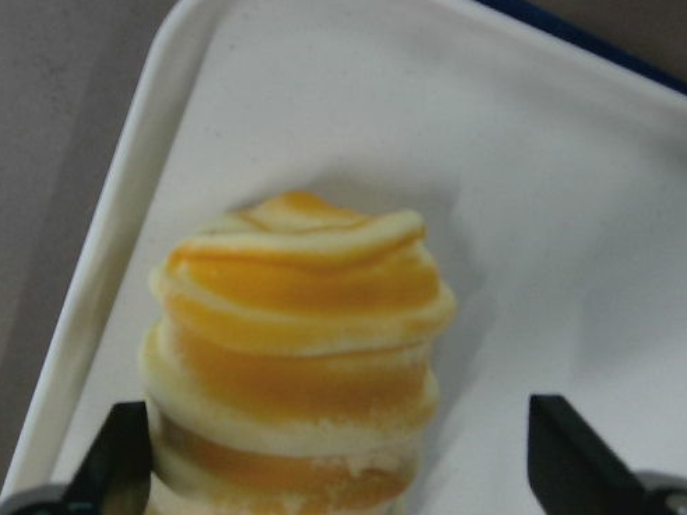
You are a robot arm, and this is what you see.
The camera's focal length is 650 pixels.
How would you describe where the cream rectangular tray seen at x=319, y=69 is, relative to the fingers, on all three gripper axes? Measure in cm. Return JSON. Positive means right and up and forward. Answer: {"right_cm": -0.5, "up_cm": 8.4, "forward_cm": -1.0}
